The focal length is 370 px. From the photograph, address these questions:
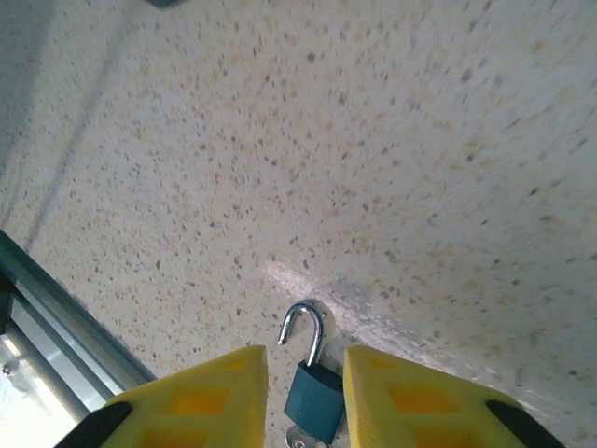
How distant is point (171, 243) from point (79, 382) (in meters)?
0.146

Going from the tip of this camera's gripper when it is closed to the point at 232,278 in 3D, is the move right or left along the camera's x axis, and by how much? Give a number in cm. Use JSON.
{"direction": "left", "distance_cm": 3.4}

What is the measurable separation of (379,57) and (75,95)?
21.4cm

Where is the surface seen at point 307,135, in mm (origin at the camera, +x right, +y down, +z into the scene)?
(3, -39, 155)

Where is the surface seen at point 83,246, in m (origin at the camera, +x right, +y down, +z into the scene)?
(-0.148, 0.013, 0.248)

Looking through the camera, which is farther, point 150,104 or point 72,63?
point 72,63

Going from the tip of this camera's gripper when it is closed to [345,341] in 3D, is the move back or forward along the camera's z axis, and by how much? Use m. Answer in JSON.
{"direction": "forward", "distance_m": 0.057}

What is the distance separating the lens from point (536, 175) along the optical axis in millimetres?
113

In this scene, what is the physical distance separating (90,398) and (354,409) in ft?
0.818

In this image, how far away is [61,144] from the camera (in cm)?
25.8

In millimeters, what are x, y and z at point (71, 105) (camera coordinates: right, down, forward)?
(-157, -84, 249)

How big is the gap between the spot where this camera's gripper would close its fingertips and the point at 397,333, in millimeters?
58

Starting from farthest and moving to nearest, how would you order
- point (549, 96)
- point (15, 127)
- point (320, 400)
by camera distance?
1. point (15, 127)
2. point (320, 400)
3. point (549, 96)

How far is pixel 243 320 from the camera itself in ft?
0.582

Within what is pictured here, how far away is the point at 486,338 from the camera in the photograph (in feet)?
0.403

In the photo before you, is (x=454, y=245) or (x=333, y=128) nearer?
(x=454, y=245)

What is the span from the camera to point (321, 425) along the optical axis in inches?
5.74

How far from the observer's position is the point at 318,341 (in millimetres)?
154

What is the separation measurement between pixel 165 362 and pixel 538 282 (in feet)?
0.622

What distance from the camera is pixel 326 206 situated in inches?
5.97

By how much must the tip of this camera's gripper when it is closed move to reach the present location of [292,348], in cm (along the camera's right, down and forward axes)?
(-0.5, 1.9, 7.0)

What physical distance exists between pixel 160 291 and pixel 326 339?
0.106 metres

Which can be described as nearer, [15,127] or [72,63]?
[72,63]

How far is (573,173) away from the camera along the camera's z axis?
0.109 m

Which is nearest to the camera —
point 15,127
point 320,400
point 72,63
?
point 320,400

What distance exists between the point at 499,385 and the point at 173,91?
7.83 inches

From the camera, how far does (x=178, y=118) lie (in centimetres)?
19.4
